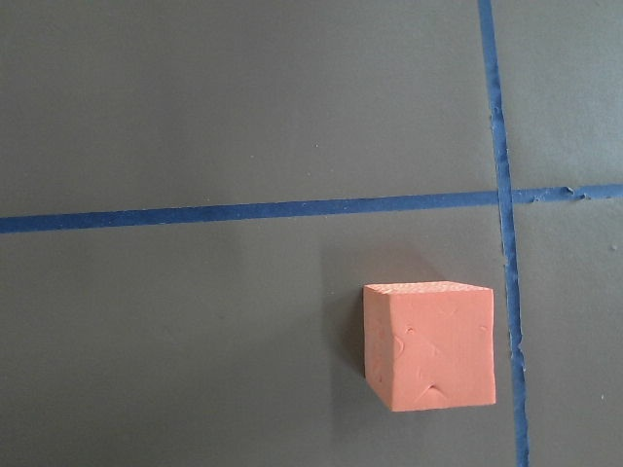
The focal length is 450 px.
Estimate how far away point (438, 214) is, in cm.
30.6
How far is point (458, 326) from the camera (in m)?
0.241
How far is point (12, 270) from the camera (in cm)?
27.4
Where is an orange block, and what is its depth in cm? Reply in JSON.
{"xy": [429, 330], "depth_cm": 23.9}
